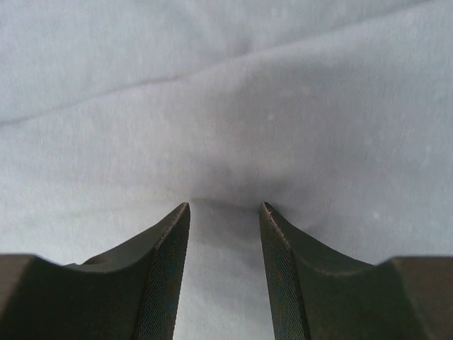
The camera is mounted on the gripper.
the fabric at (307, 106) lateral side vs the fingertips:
right
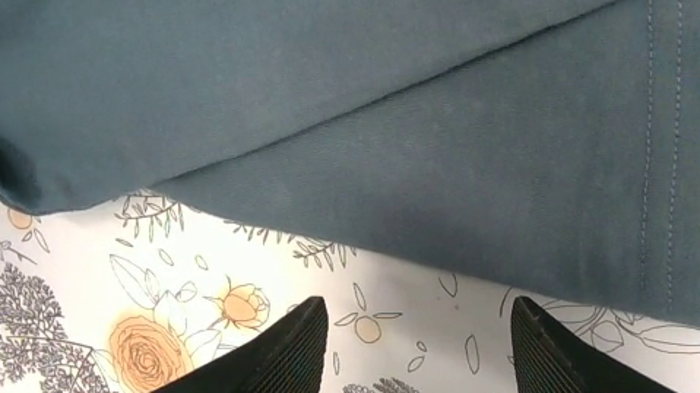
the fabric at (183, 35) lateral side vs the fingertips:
left
